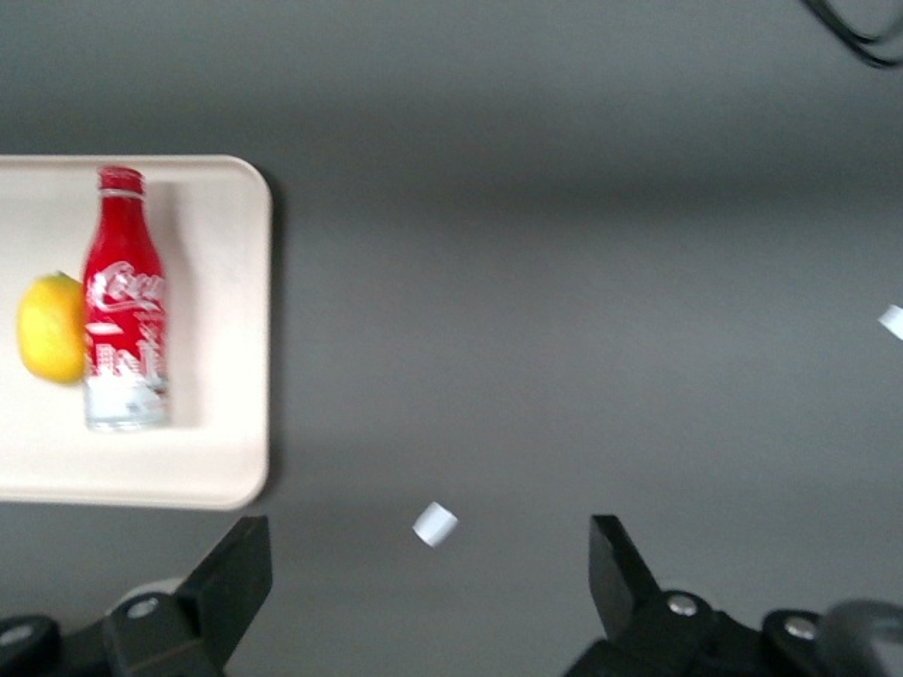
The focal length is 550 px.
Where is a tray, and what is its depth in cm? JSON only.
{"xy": [226, 339], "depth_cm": 41.3}
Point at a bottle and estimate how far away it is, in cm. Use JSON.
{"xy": [124, 303], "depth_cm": 37.0}
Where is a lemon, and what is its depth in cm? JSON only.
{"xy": [52, 326], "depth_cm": 37.2}
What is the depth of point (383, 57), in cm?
41.3
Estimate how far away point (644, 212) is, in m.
0.404
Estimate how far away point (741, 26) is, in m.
0.403
